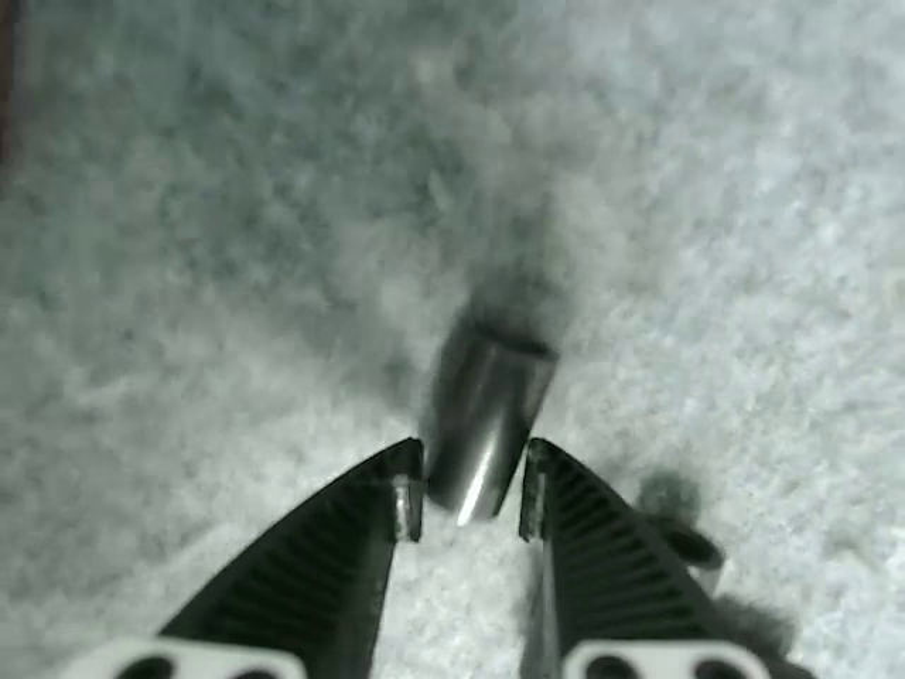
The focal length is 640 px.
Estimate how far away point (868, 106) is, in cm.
12.3
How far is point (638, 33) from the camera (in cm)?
11.8
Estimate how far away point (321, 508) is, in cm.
10.2
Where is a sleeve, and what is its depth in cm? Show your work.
Location: (488, 403)
Opposite edges: (440, 505), (512, 329)
Size in the image = sqrt((512 - 440)^2 + (505 - 329)^2) = 190 px
True size: about 3.8 cm
Distance = focal length * true size / size in the image = 640 * 3.8 / 190 = 12.8 cm
